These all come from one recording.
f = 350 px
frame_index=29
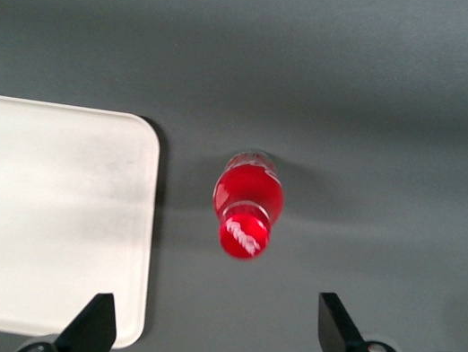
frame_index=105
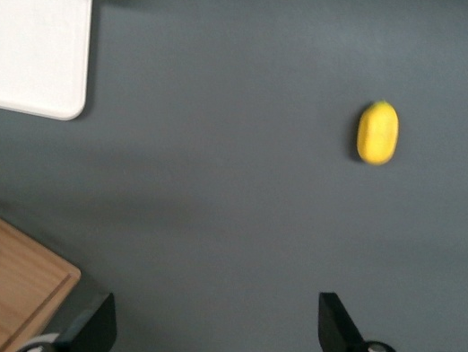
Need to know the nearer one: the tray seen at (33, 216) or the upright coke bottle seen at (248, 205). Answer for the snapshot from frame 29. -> The upright coke bottle is closer.
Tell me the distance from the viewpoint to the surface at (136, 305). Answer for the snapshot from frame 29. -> About 38.6 cm.
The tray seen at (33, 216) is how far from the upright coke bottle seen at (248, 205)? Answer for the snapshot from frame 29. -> Looks like 29.1 cm.
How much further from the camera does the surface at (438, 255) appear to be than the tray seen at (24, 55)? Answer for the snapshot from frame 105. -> Roughly 8.6 cm farther from the camera.
